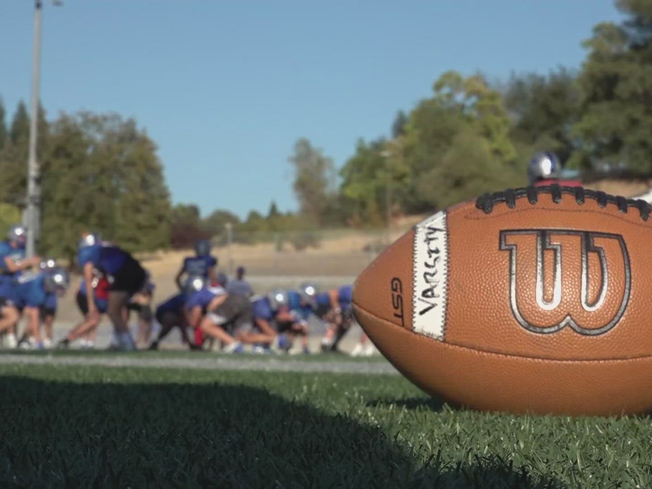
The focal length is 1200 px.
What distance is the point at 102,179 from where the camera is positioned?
2331 inches

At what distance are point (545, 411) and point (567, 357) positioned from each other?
1.24 ft

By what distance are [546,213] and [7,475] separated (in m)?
2.70

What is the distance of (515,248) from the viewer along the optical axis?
5.08m

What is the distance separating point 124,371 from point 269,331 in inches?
375

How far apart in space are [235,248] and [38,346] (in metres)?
31.2

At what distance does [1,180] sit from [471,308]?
71.5m

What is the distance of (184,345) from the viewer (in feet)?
65.5

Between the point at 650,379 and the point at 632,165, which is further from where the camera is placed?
the point at 632,165

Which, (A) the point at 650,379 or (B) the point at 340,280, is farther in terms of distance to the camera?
(B) the point at 340,280

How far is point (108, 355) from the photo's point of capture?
1332cm

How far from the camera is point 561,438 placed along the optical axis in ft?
14.6

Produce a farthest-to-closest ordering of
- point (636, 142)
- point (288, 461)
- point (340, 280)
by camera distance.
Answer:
1. point (636, 142)
2. point (340, 280)
3. point (288, 461)

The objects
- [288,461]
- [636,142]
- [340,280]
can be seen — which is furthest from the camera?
[636,142]

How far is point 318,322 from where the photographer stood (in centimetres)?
2459

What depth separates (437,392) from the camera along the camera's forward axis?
5422 millimetres

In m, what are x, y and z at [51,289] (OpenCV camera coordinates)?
(-4.10, 0.67, 18.04)

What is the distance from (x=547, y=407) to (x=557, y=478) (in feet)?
5.79

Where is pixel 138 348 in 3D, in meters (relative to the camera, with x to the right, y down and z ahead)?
(-2.85, 1.58, 18.35)

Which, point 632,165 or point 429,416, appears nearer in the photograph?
point 429,416

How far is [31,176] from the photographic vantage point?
98.4 feet

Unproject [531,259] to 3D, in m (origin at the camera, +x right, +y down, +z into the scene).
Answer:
(0.87, 0.06, 5.04)

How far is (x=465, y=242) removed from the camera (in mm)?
5204
